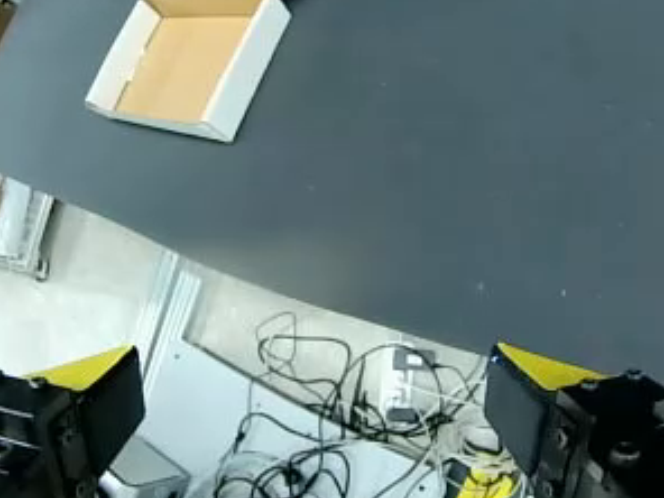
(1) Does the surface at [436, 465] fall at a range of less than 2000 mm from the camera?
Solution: Yes.
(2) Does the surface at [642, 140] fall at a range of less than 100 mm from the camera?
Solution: No.
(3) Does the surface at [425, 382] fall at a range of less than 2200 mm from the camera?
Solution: Yes.
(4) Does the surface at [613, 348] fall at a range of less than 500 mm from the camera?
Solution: Yes.
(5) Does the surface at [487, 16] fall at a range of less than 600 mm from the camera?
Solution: Yes.
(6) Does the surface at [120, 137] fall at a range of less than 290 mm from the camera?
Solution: No.
